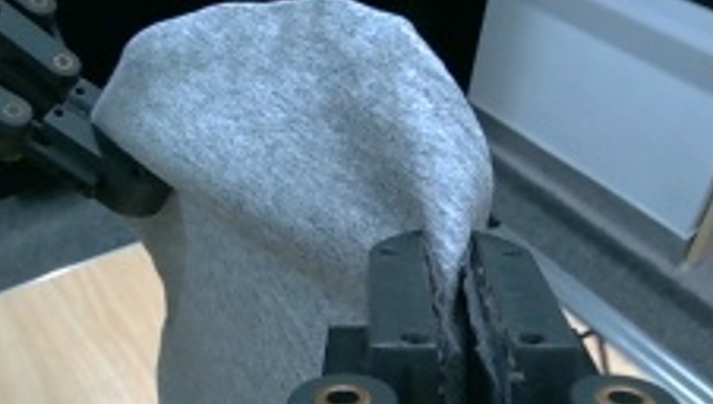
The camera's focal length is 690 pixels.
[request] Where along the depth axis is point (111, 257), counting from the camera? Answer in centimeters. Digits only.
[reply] 66.1
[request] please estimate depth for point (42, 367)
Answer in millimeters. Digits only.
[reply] 552
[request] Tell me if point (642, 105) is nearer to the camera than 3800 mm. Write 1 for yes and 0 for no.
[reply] 1
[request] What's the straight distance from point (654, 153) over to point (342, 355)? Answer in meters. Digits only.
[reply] 1.619
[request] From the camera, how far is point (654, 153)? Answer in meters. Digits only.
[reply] 1.550
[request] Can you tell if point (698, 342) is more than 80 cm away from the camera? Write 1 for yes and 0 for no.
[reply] 1
